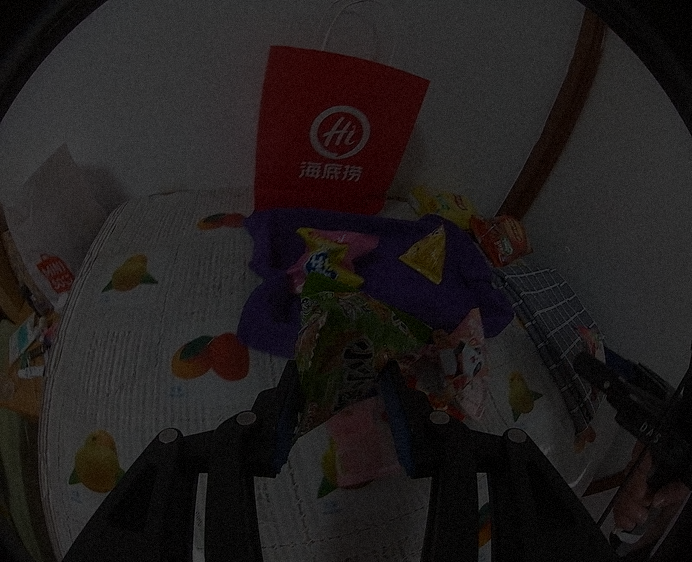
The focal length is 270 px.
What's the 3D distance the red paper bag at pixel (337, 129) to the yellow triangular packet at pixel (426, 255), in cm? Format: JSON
{"answer_cm": 22.2}
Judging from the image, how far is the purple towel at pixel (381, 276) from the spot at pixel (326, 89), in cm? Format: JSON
{"answer_cm": 26.5}
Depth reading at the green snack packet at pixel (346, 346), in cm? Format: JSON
{"answer_cm": 9.2}
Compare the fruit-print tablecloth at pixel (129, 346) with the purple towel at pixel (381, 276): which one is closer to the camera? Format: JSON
{"answer": "fruit-print tablecloth"}
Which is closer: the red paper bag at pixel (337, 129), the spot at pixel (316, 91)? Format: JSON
{"answer": "spot at pixel (316, 91)"}
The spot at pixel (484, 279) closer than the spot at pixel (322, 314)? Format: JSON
{"answer": false}
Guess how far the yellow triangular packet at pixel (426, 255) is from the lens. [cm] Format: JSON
{"answer_cm": 37.7}
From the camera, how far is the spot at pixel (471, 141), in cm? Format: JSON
{"answer_cm": 47.2}
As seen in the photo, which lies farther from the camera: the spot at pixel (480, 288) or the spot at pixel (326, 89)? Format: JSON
{"answer": "spot at pixel (480, 288)"}
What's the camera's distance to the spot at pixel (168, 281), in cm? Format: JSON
{"answer_cm": 27.9}
